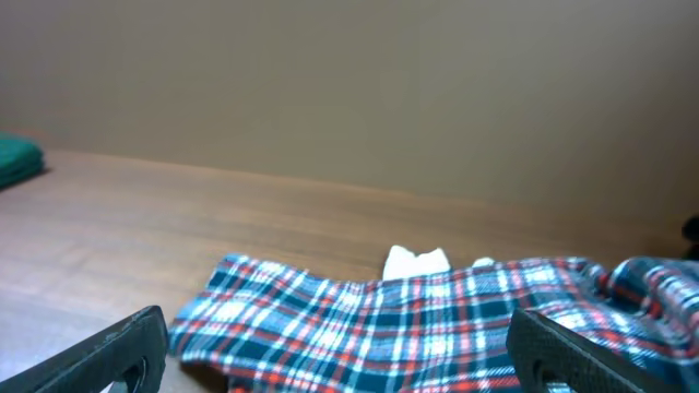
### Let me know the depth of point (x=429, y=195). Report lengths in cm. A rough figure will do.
60 centimeters

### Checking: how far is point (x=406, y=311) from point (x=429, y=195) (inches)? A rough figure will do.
13 inches

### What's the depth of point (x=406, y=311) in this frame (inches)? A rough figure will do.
12 inches

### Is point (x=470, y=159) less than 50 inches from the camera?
Yes

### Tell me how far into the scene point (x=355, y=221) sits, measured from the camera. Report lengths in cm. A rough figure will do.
52 centimeters

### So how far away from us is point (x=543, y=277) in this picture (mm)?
302 millimeters

